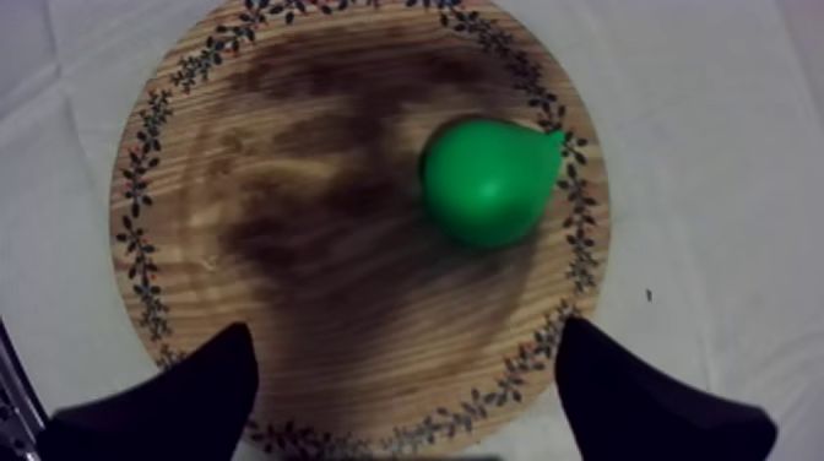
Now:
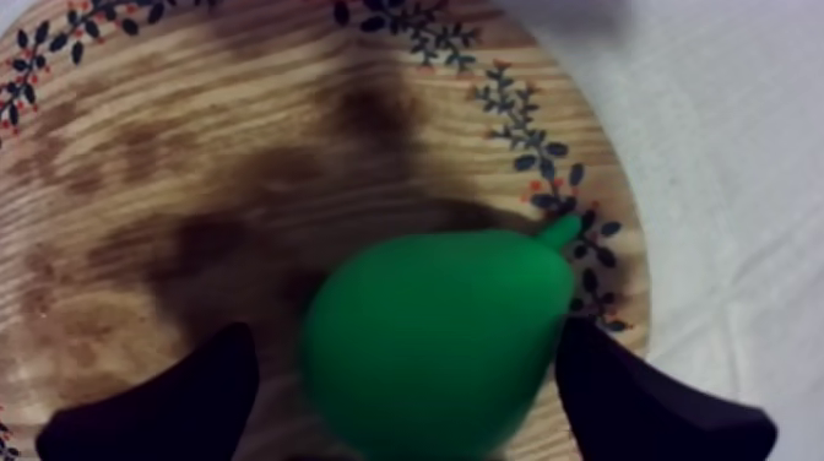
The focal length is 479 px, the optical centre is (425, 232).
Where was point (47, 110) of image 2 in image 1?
[263, 47]
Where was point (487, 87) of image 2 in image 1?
[516, 64]
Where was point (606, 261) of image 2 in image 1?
[580, 161]
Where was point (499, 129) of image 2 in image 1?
[521, 84]
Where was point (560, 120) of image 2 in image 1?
[553, 83]
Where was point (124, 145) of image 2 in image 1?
[313, 74]
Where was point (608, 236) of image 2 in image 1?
[581, 146]
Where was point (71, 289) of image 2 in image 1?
[254, 158]
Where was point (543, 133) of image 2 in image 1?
[544, 88]
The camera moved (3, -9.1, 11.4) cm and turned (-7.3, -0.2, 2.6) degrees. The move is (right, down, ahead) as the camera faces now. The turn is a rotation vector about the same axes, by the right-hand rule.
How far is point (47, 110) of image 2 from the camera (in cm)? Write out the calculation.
Same point in image 1: (263, 47)
Lens distortion: too large to triangulate
Estimated depth ≈ 12.2 cm
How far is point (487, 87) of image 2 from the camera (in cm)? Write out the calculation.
Same point in image 1: (516, 64)
Lens distortion: too large to triangulate
Estimated depth ≈ 13.8 cm
